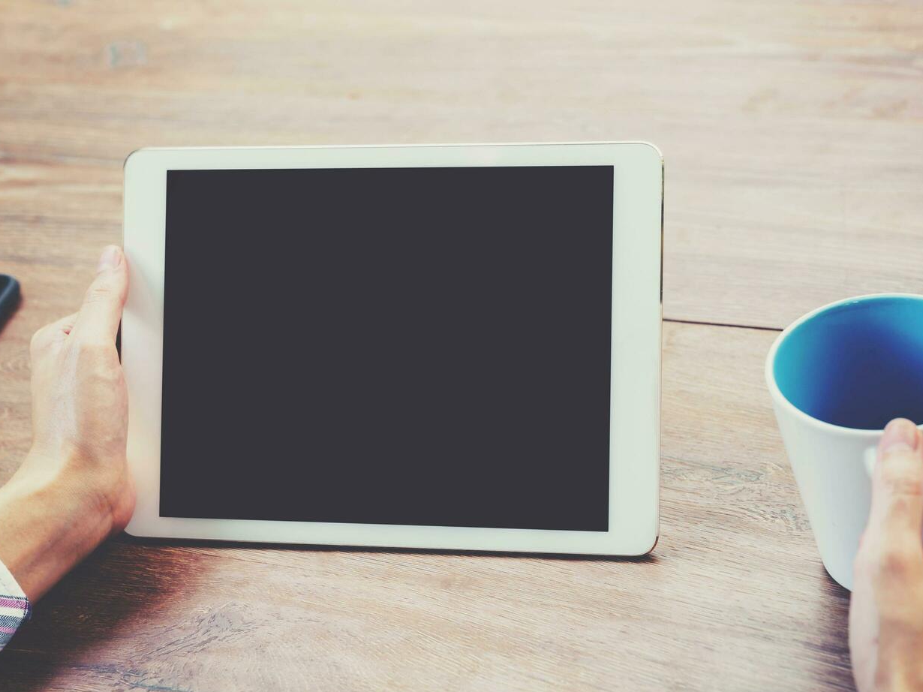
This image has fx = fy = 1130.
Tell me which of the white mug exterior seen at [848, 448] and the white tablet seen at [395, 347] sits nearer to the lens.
the white mug exterior
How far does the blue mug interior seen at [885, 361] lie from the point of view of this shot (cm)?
45.5 cm
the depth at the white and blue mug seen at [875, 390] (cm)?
46.6 cm
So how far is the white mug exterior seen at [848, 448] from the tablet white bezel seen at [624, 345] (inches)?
5.1 in
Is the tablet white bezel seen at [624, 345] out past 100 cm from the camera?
no
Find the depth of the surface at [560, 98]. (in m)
0.635 m
